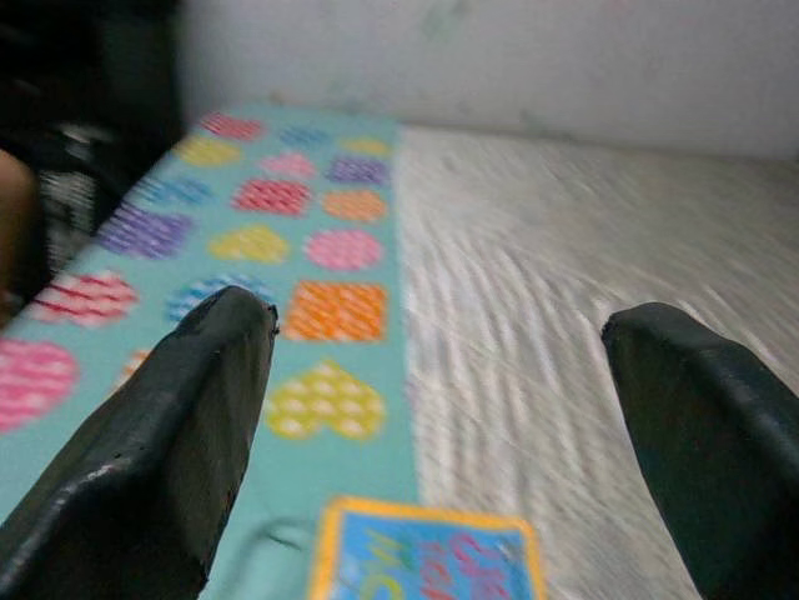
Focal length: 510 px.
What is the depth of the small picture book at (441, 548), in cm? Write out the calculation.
Actual size ≈ 18.3 cm
Opposite edges: (317, 548), (536, 548)
Apparent size = 536 - 317 = 219 px
Depth = focal length * actual size / apparent size = 510 * 18.3 / 219 = 42.6 cm
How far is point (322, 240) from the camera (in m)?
0.839
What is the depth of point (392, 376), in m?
0.592
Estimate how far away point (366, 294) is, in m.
0.725
